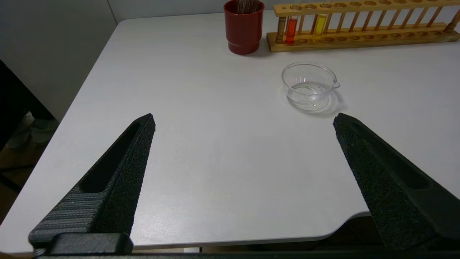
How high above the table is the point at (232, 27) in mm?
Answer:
52
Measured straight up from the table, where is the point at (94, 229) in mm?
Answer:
212
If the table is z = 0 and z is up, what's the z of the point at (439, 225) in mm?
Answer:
210
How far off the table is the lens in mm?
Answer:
277
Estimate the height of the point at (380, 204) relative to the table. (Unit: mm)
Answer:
192
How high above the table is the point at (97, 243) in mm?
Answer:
215
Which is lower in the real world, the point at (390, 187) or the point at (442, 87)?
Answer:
point at (442, 87)
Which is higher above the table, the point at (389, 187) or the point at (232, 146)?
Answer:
point at (389, 187)
